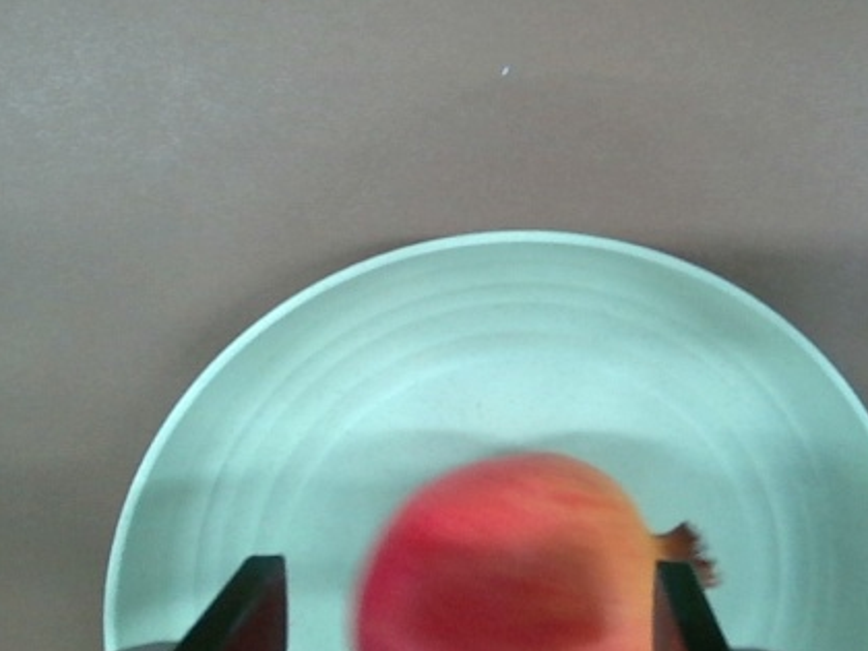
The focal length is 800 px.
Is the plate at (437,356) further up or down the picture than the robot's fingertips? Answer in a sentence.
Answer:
The plate at (437,356) is further up in the picture.
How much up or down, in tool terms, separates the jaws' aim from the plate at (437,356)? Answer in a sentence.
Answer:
In the tool frame, the up-or-down offset from the tool line to the plate at (437,356) is 35 millimeters up.
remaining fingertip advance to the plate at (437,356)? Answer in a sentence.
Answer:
Measured along the approach axis, the fingertips are short of the plate at (437,356) by 70 millimeters.
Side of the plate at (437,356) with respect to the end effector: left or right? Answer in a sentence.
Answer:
From the hand's current position, the plate at (437,356) is to the left.
